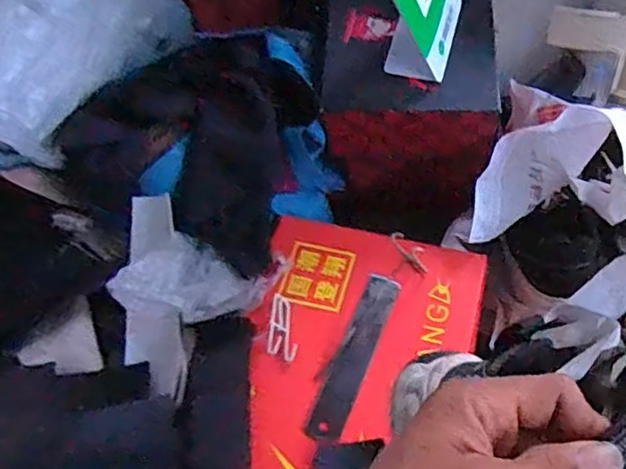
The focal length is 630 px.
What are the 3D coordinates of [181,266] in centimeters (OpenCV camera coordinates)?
(-11.1, 2.8, 62.1)

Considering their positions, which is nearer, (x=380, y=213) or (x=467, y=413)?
(x=467, y=413)

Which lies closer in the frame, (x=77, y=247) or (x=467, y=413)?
(x=467, y=413)

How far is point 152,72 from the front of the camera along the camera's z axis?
0.68 m

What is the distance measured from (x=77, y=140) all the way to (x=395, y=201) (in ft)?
1.05

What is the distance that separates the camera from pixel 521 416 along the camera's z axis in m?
0.26

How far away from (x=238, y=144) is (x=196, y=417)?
9.89 inches

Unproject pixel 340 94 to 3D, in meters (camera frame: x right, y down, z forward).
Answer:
(0.030, -0.135, 0.613)

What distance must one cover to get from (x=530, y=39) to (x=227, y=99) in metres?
0.58

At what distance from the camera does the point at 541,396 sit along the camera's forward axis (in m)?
0.26

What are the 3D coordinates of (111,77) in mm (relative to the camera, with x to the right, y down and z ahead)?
(-201, -167, 727)

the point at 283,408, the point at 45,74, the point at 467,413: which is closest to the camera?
the point at 467,413

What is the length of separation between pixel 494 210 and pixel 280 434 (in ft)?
0.96

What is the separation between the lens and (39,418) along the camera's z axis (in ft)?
2.06

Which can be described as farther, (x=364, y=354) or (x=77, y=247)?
(x=77, y=247)

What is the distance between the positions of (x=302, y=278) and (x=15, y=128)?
29.2 centimetres

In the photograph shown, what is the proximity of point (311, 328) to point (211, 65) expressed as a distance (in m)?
0.28

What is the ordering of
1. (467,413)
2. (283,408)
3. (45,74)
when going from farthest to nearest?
(45,74), (283,408), (467,413)

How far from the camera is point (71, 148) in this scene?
697 millimetres

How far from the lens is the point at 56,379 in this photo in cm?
64.6

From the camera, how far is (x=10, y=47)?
667mm

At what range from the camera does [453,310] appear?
24.27 inches

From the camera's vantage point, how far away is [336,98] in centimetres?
61.4
